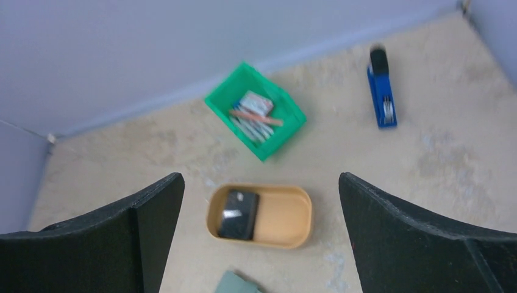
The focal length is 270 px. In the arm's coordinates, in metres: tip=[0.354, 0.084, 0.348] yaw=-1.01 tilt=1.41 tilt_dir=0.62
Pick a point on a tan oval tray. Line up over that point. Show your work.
Tan oval tray: at (284, 210)
Spot straight below the gripper: (332, 253)
Error right in the picture ≈ -0.074 m
Error up in the picture ≈ 0.075 m
Picture right, in the arm's axes = (cos(yaw), sin(yaw)) = (cos(-1.01), sin(-1.01)) = (0.532, -0.847)
Picture up, in the arm's axes = (-sin(yaw), cos(yaw)) = (0.847, 0.532)
Move = error right * picture right + error up * picture up = -0.074 * (0.532, -0.847) + 0.075 * (0.847, 0.532) = (0.024, 0.103) m
New position = tip + move = (0.354, 0.084) + (0.024, 0.103) = (0.378, 0.187) m
Length of the move = sqrt(0.024^2 + 0.103^2) = 0.106 m
Lined up before the move (within 0.02 m)? 0.106 >= 0.02, so no
